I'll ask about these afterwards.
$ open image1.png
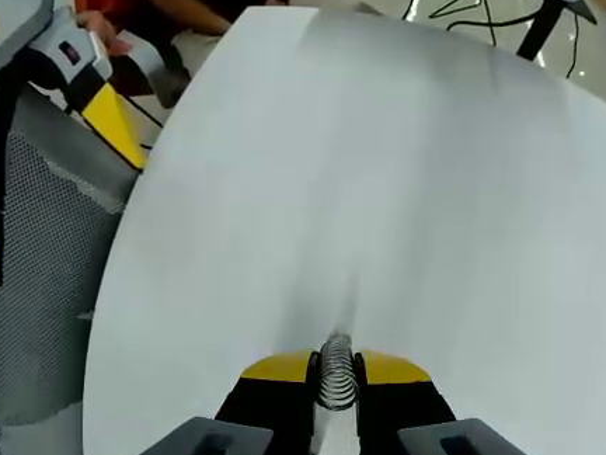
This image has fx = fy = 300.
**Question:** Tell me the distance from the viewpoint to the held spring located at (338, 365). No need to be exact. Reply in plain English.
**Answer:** From the lens, the held spring located at (338, 365) is about 10 cm away.

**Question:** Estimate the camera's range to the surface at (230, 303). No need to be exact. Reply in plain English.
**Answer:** The surface at (230, 303) has a depth from the camera of 22 cm.

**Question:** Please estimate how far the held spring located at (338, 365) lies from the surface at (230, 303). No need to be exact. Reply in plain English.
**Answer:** The held spring located at (338, 365) and the surface at (230, 303) are 13 cm apart.

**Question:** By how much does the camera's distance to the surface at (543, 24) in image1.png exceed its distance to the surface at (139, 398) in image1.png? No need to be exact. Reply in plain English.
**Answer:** The distance from the camera to the surface at (543, 24) in image1.png minus the distance to the surface at (139, 398) in image1.png comes out to 7 cm.

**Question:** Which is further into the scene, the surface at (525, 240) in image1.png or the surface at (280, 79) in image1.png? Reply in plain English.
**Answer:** Between the surface at (525, 240) in image1.png and the surface at (280, 79) in image1.png, the object deeper in the scene is the surface at (280, 79) in image1.png.

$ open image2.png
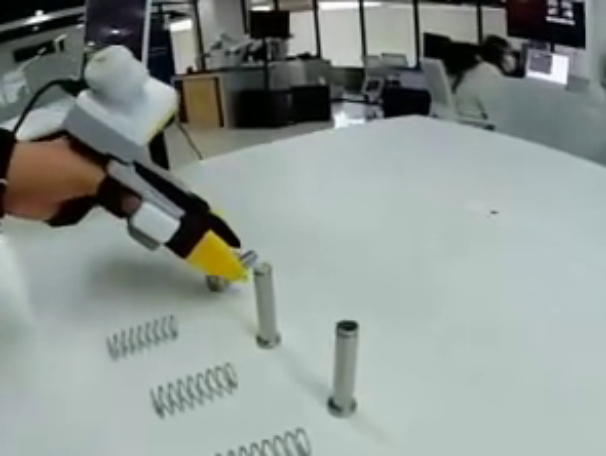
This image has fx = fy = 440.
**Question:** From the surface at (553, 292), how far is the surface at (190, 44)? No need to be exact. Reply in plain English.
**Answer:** The surface at (553, 292) and the surface at (190, 44) sit about 617 cm from each other.

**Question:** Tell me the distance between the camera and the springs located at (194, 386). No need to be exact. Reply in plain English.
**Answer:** From where the picture was taken, the springs located at (194, 386) are about 25 cm away.

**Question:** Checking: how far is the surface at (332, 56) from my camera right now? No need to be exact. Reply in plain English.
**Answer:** The distance between the lens and the surface at (332, 56) is 583 cm.

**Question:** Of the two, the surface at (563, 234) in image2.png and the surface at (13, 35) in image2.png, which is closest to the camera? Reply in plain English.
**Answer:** Weighing the surface at (563, 234) in image2.png against the surface at (13, 35) in image2.png for camera distance, the nearer is the surface at (563, 234) in image2.png.

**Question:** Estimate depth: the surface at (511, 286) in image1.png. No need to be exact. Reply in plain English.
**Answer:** The surface at (511, 286) in image1.png has a depth from the camera of 20 cm.

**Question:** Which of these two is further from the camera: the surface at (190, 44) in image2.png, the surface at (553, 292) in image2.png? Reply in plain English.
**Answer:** From the camera's viewpoint, the farther of the surface at (190, 44) in image2.png and the surface at (553, 292) in image2.png is the surface at (190, 44) in image2.png.

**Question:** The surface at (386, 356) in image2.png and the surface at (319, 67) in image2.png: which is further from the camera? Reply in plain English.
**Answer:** Of the surface at (386, 356) in image2.png and the surface at (319, 67) in image2.png, the more distant from the viewpoint is the surface at (319, 67) in image2.png.

